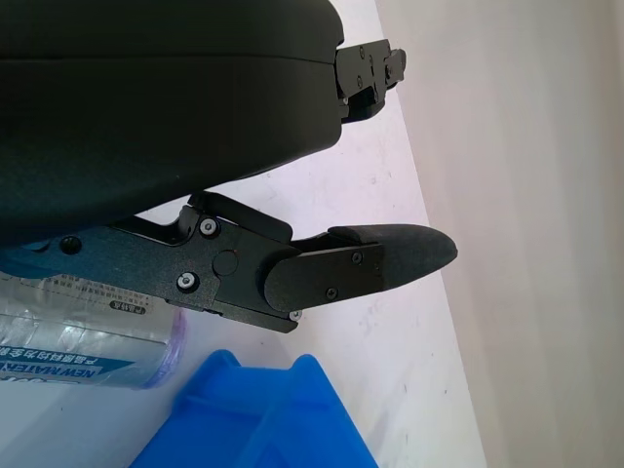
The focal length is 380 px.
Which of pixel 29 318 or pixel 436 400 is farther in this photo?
pixel 436 400

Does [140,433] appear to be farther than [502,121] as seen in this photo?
No

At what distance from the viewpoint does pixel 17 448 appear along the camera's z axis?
0.453 feet

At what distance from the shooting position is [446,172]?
0.490 metres

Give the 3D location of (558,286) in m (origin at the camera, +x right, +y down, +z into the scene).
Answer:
(0.302, 0.068, 0.464)

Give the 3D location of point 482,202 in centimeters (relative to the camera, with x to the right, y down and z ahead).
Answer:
(21.5, -3.6, 47.9)

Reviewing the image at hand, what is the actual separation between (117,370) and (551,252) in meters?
0.481

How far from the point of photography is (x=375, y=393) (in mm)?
348

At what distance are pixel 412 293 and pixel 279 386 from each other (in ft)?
0.975

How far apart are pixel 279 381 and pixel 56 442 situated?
9.0 centimetres

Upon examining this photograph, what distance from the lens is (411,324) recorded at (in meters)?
0.427

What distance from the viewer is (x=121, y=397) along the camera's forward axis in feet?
0.553

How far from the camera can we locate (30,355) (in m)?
0.112

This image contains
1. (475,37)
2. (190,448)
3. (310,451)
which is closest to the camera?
(190,448)

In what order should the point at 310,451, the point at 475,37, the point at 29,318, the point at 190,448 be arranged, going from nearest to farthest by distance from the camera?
the point at 29,318, the point at 190,448, the point at 310,451, the point at 475,37

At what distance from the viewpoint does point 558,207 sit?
433 millimetres

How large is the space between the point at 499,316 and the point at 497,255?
0.091 meters

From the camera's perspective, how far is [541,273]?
47.0cm

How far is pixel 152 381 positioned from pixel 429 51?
0.452 m

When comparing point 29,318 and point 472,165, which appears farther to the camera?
point 472,165

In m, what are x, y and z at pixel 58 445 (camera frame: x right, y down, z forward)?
(-0.099, 0.084, 0.148)

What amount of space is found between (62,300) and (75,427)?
0.071m

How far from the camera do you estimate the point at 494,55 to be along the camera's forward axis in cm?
41.3
